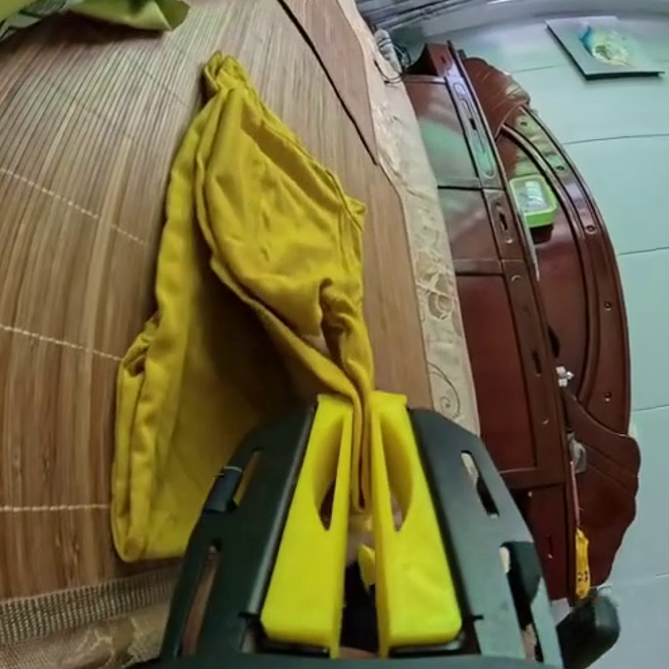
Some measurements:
the surface at (448, 335) depth estimate: 104 centimeters
the surface at (120, 120) vs the surface at (509, 463) nearer camera: the surface at (120, 120)
front-most of the surface at (561, 339), the surface at (225, 95): the surface at (225, 95)
the surface at (594, 497) depth (from camera): 99 centimeters
camera-to-surface at (666, 637) distance: 74 centimeters
